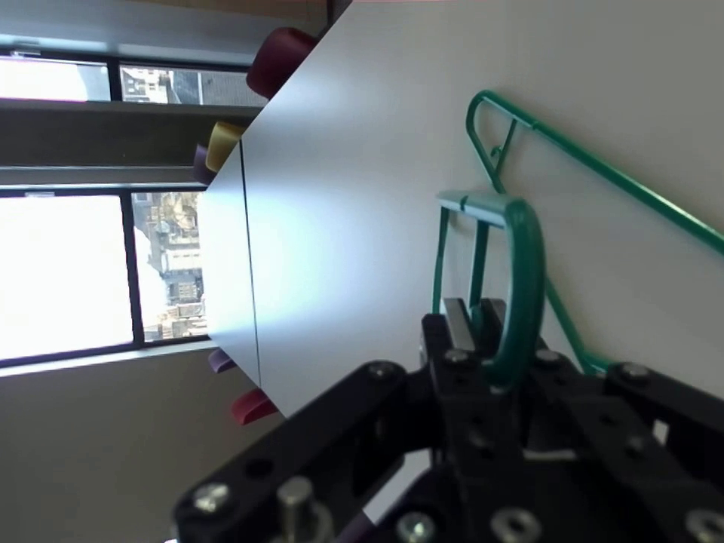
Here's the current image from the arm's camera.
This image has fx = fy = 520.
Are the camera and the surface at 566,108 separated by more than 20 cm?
Yes.
